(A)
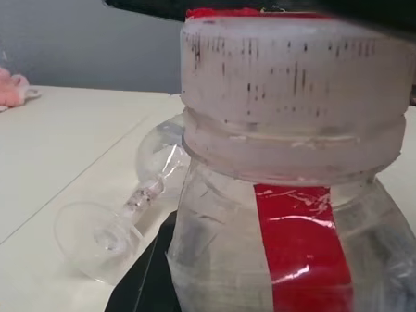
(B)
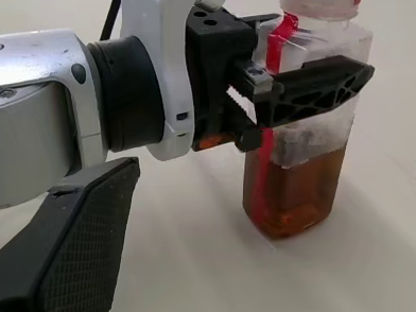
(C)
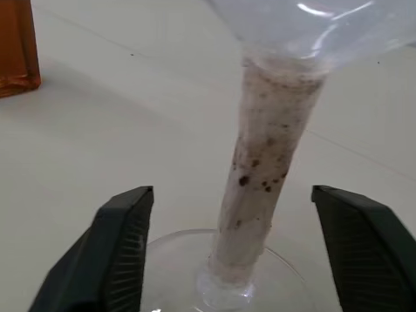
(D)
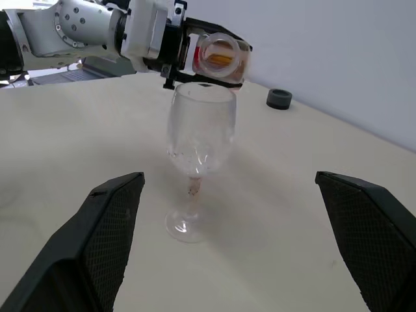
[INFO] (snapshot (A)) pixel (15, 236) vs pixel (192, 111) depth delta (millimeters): 242
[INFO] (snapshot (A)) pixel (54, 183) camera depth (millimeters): 380
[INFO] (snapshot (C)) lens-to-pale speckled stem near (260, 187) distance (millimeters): 77
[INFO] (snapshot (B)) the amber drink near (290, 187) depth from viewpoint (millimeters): 241
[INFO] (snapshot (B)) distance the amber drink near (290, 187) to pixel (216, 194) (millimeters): 68
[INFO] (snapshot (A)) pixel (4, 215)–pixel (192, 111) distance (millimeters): 329
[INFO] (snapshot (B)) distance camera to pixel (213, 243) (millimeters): 263
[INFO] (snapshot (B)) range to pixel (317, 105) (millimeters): 191
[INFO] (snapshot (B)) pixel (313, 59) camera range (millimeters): 188
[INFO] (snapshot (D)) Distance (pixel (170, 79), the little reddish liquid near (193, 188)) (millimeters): 123
